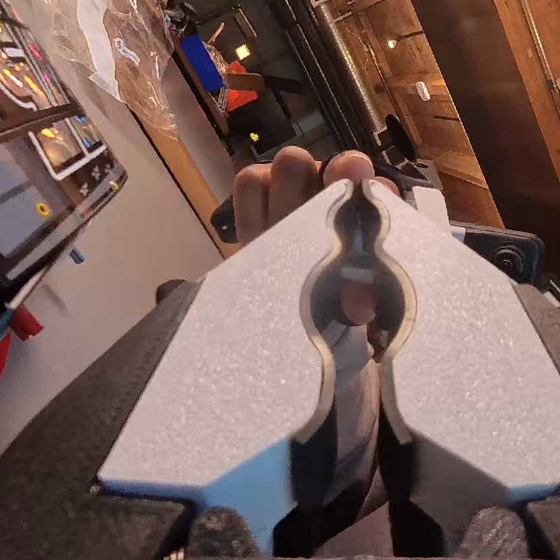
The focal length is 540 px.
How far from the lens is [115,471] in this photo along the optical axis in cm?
7.2

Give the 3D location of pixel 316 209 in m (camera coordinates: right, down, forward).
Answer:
(0.009, -0.016, 0.116)

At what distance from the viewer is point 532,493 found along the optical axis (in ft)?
0.204

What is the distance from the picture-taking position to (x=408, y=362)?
0.263 feet

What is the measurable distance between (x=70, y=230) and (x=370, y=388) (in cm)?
37.9

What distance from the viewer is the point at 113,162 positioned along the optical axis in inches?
6.50

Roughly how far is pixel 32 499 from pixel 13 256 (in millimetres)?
51

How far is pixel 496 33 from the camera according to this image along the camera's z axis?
380.6 cm

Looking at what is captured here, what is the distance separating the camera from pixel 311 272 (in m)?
0.099

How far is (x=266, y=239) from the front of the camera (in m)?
0.109

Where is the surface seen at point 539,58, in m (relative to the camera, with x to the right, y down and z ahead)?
(2.086, -1.781, 3.888)

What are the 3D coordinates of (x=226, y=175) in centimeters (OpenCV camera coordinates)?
(-9.9, -23.2, 117.2)

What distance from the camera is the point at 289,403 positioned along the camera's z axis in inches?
3.01

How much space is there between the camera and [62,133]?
137 mm
